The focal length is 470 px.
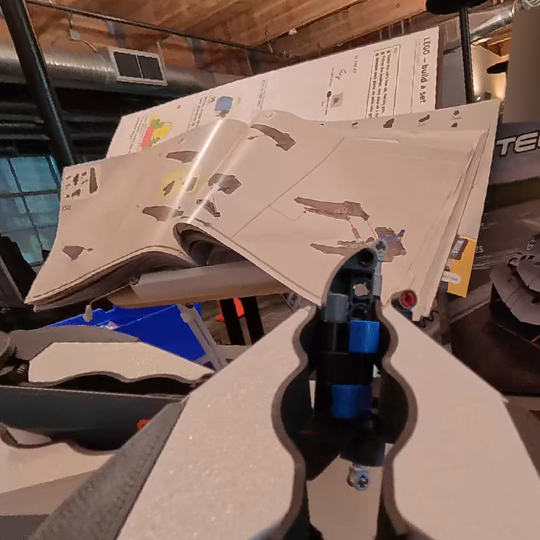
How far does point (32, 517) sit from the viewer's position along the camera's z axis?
0.125 meters

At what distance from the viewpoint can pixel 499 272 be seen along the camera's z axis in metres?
0.430

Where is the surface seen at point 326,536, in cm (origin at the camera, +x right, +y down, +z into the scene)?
(3.9, 18.7, 30.1)

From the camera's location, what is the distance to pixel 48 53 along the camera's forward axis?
18.018ft

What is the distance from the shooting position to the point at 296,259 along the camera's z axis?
15.33 inches

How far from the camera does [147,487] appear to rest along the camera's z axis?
0.075m

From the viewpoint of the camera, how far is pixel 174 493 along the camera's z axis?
73mm

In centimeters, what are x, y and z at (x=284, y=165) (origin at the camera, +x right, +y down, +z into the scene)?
(1.8, -9.0, 46.5)

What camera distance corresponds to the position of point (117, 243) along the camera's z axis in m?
0.523

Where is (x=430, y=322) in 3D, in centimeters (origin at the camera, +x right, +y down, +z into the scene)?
(18.6, 6.3, 52.1)

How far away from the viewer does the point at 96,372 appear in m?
0.176

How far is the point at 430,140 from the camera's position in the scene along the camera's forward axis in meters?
0.443
